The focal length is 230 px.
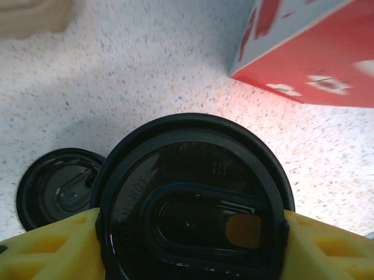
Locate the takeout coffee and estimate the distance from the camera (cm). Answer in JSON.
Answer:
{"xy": [193, 192], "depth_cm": 8.5}

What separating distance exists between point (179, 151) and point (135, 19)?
0.883 feet

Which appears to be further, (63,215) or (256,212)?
(63,215)

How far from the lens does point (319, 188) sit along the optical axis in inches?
11.53

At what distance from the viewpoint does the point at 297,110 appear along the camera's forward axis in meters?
0.303

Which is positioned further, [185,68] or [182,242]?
[185,68]

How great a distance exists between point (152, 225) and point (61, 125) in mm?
234

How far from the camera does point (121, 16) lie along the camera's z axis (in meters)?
0.293

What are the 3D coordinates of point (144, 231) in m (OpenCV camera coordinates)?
(-0.016, 0.034, 0.083)

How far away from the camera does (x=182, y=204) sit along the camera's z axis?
0.086 metres

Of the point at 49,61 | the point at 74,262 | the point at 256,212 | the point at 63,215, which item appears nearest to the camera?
the point at 74,262

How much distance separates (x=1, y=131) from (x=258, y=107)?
312mm

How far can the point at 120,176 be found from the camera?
0.085m

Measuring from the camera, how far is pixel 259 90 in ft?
0.984

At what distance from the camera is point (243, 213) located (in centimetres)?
8.5

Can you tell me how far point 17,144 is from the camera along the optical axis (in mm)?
260

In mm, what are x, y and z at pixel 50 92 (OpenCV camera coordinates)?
(-164, -57, 271)

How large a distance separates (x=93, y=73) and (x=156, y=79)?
0.077m
